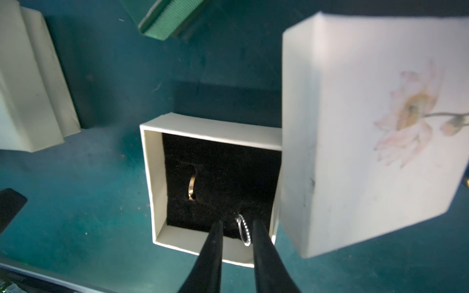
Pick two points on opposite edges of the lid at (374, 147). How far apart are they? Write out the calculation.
True size ≈ 8.4 cm
Edges: (373, 237), (377, 17)
Size in the image = √((377 - 373)² + (237 - 17)²) = 220 px
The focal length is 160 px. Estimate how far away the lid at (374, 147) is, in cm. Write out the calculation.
Depth = focal length × true size / size in the image = 160 × 8.4 / 220 = 6.1 cm
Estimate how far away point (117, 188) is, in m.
0.157
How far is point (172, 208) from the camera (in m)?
0.121
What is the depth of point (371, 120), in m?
0.061
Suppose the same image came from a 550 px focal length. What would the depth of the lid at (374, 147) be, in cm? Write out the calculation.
Depth = focal length × true size / size in the image = 550 × 8.4 / 220 = 21.0 cm
